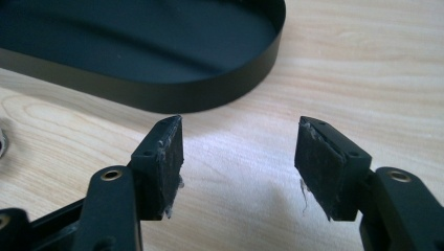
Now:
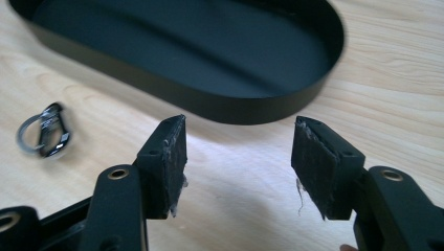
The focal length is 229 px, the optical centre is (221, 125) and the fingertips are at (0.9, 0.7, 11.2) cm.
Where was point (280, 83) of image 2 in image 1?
[229, 67]
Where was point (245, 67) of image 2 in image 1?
[193, 55]
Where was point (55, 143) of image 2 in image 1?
out of view
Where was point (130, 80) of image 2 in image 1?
[69, 82]
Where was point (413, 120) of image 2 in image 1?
[364, 87]
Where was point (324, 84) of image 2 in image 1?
[274, 62]
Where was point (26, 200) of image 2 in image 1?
out of view
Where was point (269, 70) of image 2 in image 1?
[218, 55]
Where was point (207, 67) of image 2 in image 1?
[154, 60]
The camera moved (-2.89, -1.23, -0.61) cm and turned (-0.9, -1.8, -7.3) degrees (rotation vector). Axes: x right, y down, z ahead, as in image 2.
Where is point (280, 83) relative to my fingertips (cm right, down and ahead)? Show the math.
Match in image 1: (229, 67)
Lens distortion: small
Corrected for the turn = (229, 67) rotated by (0.9, 1.8, 7.3) degrees = (244, 65)
Shift in x = 244 − 280 = -36 px
Pixels from centre = 244 − 221 = 23 px
Depth = (focal length × move right − pixels from centre × move ahead) / shift = (229 × (-2.89) − 23 × (-0.61)) / (-36) = (-661.81 − (-14.03)) / (-36) = -647.78 / (-36) = 18.0 cm
Right of the camera = (x − centre x) × depth / focal length = (280 − 221) × 18.0 / 229 = 4.6 cm
Down from the camera = (y − centre y) × depth / focal length = (83 − 125) × 18.0 / 229 = -3.3 cm
From the fingertips = (right, down, depth) − fingertips = (4.6, -3.3, 18.0) − (0.9, 0.7, 11.2) = (3.7, -4.0, 6.8) cm
If I closed now, would that point be between the fingertips? no
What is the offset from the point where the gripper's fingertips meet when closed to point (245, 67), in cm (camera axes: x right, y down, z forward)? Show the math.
Match in image 1: (193, 55)
Lens distortion: small
Corrected for the turn = (193, 55) rotated by (0.9, 1.8, 7.3) degrees = (209, 49)
Shift in x = 209 − 245 = -36 px
Pixels from centre = 209 − 221 = -12 px
Depth = (focal length × move right − pixels from centre × move ahead) / shift = (229 × (-2.89) − (-12) × (-0.61)) / (-36) = (-661.81 − 7.32) / (-36) = -669.13 / (-36) = 18.6 cm
Right of the camera = (x − centre x) × depth / focal length = (245 − 221) × 18.6 / 229 = 1.9 cm
Down from the camera = (y − centre y) × depth / focal length = (67 − 125) × 18.6 / 229 = -4.7 cm
From the fingertips = (right, down, depth) − fingertips = (1.9, -4.7, 18.6) − (0.9, 0.7, 11.2) = (1.0, -5.4, 7.4) cm
If I closed now, would that point be between the fingertips? no
